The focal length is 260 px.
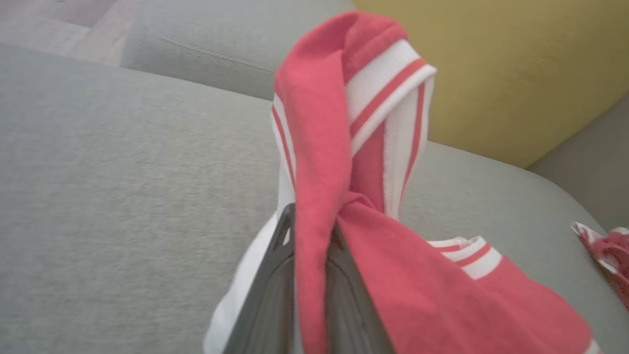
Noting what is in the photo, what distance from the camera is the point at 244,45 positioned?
15.95 inches

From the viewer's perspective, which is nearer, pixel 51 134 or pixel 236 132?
pixel 51 134

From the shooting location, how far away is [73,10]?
33.75 inches

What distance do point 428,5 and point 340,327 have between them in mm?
793

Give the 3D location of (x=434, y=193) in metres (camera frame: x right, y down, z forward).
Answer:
(0.125, 0.017, 0.274)

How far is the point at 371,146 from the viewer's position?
0.101 m

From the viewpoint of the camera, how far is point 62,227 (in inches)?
4.91

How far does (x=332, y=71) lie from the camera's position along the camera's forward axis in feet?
0.295

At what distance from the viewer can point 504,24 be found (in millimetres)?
472

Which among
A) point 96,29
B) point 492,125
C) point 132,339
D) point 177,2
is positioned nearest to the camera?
point 132,339

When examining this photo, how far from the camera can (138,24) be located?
0.374 meters

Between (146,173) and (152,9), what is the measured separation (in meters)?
0.371

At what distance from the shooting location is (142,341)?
0.355 ft

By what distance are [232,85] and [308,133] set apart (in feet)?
1.183

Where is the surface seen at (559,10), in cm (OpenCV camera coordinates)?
(38.6, -26.3, 40.5)

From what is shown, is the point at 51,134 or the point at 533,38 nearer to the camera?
the point at 51,134

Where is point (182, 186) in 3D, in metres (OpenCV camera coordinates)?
(-0.087, 0.006, 0.167)

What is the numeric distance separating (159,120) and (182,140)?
2.9 cm

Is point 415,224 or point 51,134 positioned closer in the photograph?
point 51,134

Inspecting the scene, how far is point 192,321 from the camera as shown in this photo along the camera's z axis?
120 mm

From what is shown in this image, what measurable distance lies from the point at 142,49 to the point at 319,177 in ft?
1.365

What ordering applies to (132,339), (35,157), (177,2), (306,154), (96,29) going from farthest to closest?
(96,29), (177,2), (35,157), (132,339), (306,154)

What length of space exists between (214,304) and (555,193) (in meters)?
0.594
